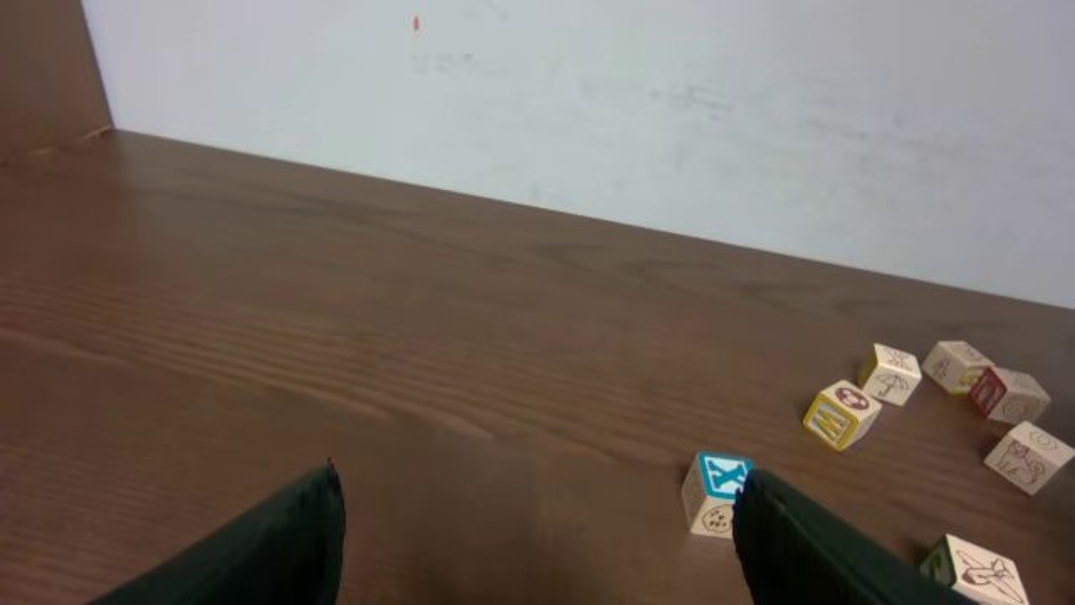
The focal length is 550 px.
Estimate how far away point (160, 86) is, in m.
0.60
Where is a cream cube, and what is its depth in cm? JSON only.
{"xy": [958, 363], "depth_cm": 41.7}
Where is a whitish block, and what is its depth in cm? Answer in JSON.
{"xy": [891, 375], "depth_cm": 39.2}
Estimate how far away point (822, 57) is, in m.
0.50
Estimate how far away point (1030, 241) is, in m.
0.56
